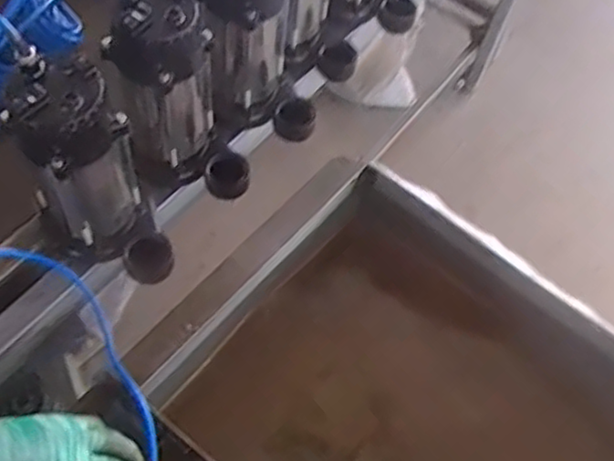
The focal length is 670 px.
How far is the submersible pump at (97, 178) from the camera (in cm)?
69.8
